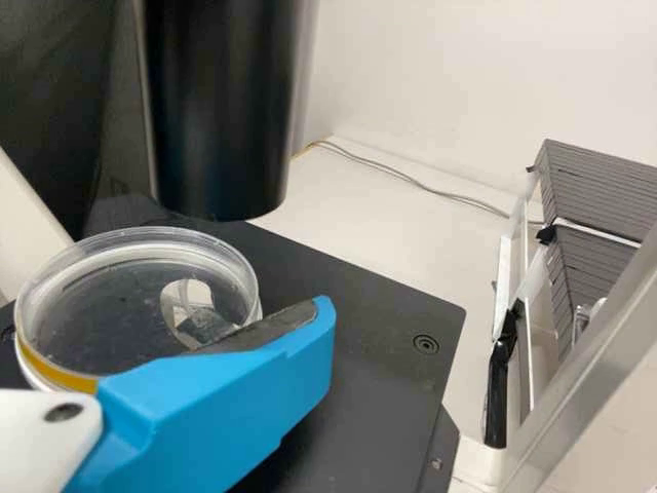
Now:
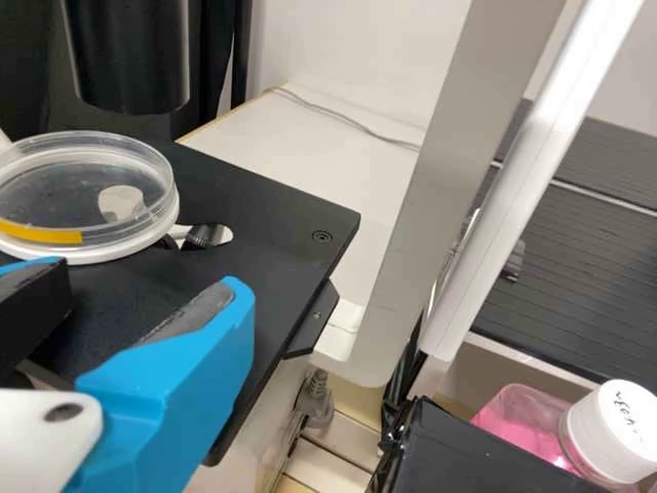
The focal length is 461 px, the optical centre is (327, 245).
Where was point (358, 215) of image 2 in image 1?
[463, 311]
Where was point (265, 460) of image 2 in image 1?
out of view
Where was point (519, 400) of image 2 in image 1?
out of view
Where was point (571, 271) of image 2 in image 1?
out of view
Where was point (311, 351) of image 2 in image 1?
out of view
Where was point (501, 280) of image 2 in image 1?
hidden
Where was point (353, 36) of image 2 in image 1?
[401, 89]
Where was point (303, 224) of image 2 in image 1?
[400, 327]
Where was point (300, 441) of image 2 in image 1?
out of view
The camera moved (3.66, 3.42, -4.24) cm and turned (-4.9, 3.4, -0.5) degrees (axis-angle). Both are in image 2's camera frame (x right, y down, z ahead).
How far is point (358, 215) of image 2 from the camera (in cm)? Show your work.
Match in image 1: (463, 311)
Lens distortion: small
With the camera's turn undone = (463, 311) rotated by (4.9, -3.4, 0.5) degrees = (432, 271)
Shift in x = 432 - 358 = 74 px
Pixels from centre = 432 - 327 = 105 px
Depth = (focal length * move right - pixels from centre * move ahead) / shift = (461 * 3.66 - 105 * (-4.24)) / 74 = (1687.26 - (-445.2)) / 74 = 2132.46 / 74 = 28.8 cm
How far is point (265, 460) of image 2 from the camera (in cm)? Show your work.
Match in image 1: out of view, so can't triangulate
Depth by eye ≈ 25.7 cm
